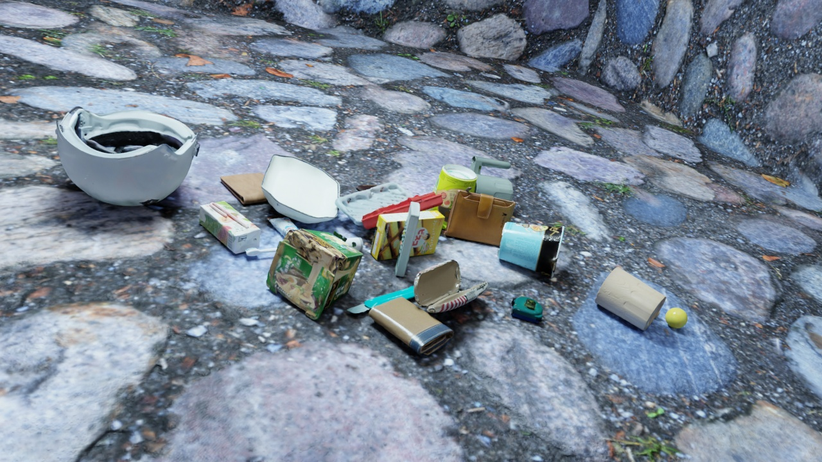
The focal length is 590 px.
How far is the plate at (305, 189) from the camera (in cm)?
122.3
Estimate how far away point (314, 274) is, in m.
0.909
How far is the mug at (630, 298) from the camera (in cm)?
115.4
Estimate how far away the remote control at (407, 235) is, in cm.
107.6
